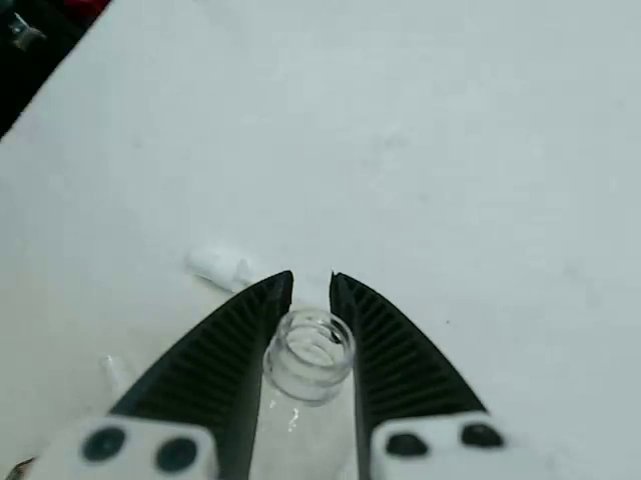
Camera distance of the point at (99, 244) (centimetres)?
Close to 34.2 cm.

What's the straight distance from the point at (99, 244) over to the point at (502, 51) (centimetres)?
approx 32.3 cm

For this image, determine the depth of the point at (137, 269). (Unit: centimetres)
It's about 33.3 cm away.

